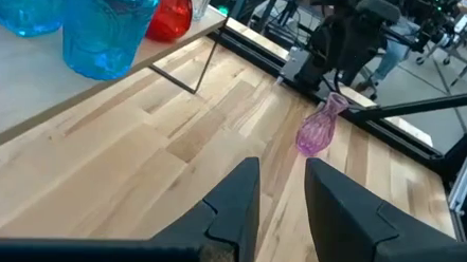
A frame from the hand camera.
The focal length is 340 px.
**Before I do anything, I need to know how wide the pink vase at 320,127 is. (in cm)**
5 cm

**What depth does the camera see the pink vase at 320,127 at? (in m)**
0.57 m

